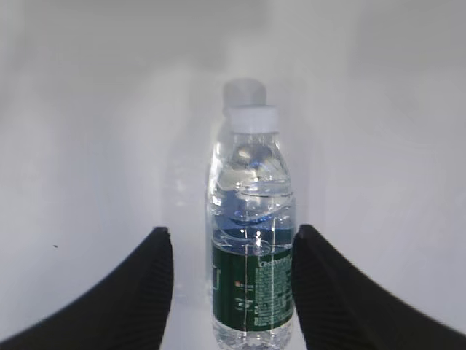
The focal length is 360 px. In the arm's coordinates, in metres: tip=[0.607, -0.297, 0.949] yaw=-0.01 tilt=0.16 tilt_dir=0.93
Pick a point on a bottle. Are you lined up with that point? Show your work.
Bottle: at (253, 241)
Going straight down, the gripper lands at: (207, 134)
Gap right in the image ≈ 0.027 m
Gap up in the image ≈ -0.059 m
Image right, in the arm's axes = (cos(yaw), sin(yaw)) = (cos(-0.01), sin(-0.01)) = (1.000, -0.010)
Image up, in the arm's axes = (-sin(yaw), cos(yaw)) = (0.010, 1.000)
Move = gap right × image right + gap up × image up = 0.027 × (1.000, -0.010) + (-0.059) × (0.010, 1.000) = (0.026, -0.059) m
New position = tip + move = (0.607, -0.297) + (0.026, -0.059) = (0.633, -0.356) m
Length of the move = √(0.026² + (-0.059)²) = 0.064 m
Lined up (within 0.02 m)? 0.064 ≥ 0.02, so no
